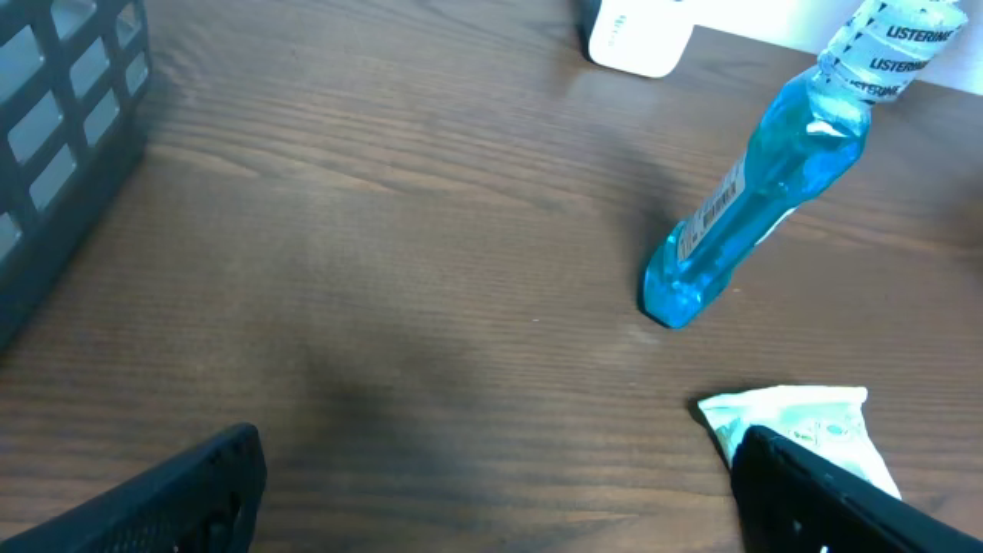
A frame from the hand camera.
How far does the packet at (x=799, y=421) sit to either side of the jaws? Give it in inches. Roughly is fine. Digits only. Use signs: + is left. -6
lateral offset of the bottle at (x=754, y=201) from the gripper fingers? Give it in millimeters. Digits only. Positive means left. -113
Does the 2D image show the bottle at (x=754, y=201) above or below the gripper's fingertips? above
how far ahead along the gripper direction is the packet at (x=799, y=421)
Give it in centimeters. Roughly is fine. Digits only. 10
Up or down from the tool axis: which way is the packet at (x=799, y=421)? down
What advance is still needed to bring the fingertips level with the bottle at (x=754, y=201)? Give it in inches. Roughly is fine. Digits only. 5
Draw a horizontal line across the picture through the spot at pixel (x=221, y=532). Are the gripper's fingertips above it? yes
